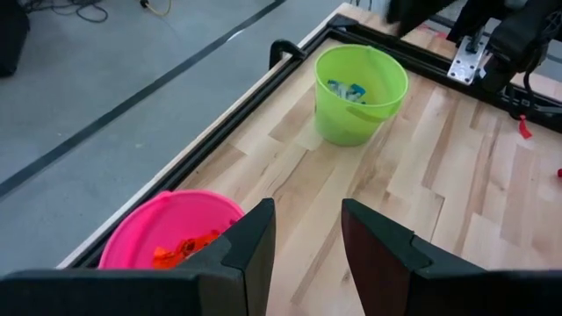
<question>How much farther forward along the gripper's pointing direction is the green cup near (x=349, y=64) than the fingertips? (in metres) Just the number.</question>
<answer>0.429</answer>
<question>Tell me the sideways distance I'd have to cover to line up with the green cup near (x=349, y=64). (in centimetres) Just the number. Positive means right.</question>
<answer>10.5</answer>
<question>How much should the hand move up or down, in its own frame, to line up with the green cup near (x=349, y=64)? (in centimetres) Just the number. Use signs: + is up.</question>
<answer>4.4</answer>
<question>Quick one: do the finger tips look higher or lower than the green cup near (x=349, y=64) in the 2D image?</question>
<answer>lower</answer>
